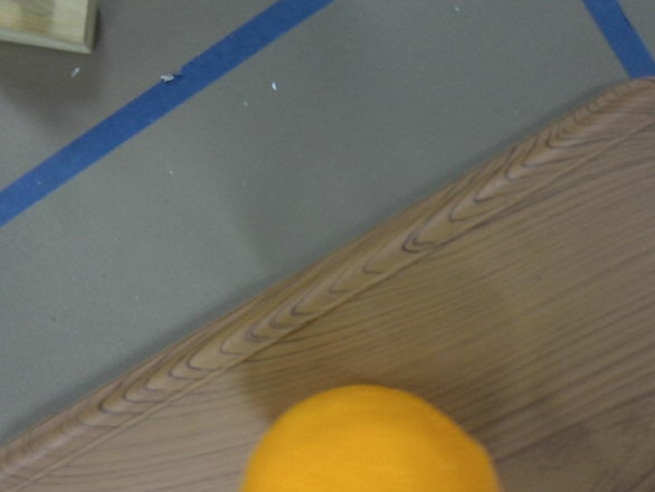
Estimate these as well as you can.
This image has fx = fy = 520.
<question>quick q: point <632, 338> under 7.3 cm from the cam?</question>
<answer>no</answer>
<question>quick q: the orange near <369, 447> under 9.5 cm from the cam?</question>
<answer>no</answer>
<question>quick q: point <267, 235> under 40 cm from the cam?</question>
<answer>yes</answer>
<question>quick q: point <654, 454> under 40 cm from the cam?</question>
<answer>yes</answer>
